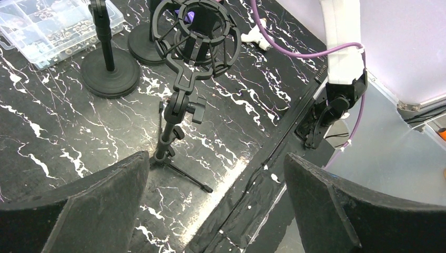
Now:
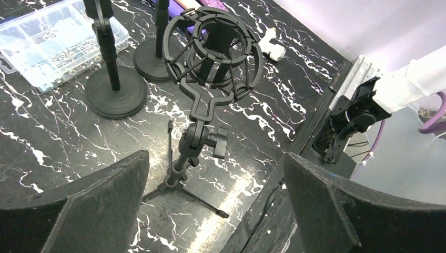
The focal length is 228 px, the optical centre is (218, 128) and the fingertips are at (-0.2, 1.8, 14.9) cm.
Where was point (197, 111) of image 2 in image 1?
[180, 82]
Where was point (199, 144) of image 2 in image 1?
[180, 110]
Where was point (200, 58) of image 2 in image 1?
[183, 37]
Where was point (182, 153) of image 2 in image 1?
[167, 120]
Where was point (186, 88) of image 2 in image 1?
[171, 62]
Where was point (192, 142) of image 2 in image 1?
[174, 108]
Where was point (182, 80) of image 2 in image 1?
[168, 56]
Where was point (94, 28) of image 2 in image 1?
[91, 9]
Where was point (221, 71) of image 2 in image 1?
[202, 49]
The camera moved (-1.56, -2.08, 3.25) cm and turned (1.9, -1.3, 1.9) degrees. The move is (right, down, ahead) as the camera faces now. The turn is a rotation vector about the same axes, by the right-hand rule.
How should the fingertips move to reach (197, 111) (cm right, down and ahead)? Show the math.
In image 1: (180, 82)
Lens distortion: small
Corrected for the turn = (180, 82) rotated by (-1.9, 1.3, -1.9) degrees = (184, 91)
Disparity in y = 91 − 111 = -20 px
Pixels from centre = 91 − 128 = -37 px
Depth = (focal length × move down − pixels from centre × move ahead) ÷ disparity = (228 × (-2.08) − (-37) × 3.25) ÷ (-20) = (-474.24 − (-120.25)) ÷ (-20) = -353.99 ÷ (-20) = 17.7 cm
Right of the camera = (x − centre x) × depth ÷ focal length = (197 − 218) × 17.7 ÷ 228 = -1.6 cm
Down from the camera = (y − centre y) × depth ÷ focal length = (111 − 128) × 17.7 ÷ 228 = -1.3 cm
From the fingertips = (right, down, depth) − fingertips = (-1.6, -1.3, 17.7) − (-0.2, 1.8, 14.9) = (-1.4, -3.1, 2.8) cm
Between the fingers? no
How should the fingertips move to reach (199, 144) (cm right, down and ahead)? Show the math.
In image 1: (180, 110)
Lens distortion: small
Corrected for the turn = (180, 110) rotated by (-1.9, 1.3, -1.9) degrees = (185, 119)
Disparity in y = 119 − 144 = -25 px
Pixels from centre = 119 − 128 = -9 px
Depth = (focal length × move down − pixels from centre × move ahead) ÷ disparity = (228 × (-2.08) − (-9) × 3.25) ÷ (-25) = (-474.24 − (-29.25)) ÷ (-25) = -444.99 ÷ (-25) = 17.8 cm
Right of the camera = (x − centre x) × depth ÷ focal length = (199 − 218) × 17.8 ÷ 228 = -1.5 cm
Down from the camera = (y − centre y) × depth ÷ focal length = (144 − 128) × 17.8 ÷ 228 = 1.2 cm
From the fingertips = (right, down, depth) − fingertips = (-1.5, 1.2, 17.8) − (-0.2, 1.8, 14.9) = (-1.3, -0.6, 2.9) cm
Between the fingers? no
